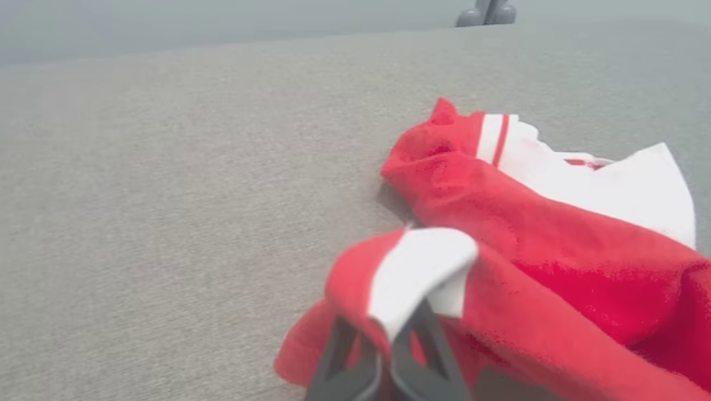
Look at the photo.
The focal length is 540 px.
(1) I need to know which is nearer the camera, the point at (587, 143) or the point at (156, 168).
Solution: point at (156, 168)
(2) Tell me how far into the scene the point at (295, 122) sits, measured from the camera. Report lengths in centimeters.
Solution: 37.4
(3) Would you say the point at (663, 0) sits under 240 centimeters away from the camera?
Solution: Yes.
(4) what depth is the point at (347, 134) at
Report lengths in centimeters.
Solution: 36.9
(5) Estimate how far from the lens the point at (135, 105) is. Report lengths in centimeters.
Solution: 37.6
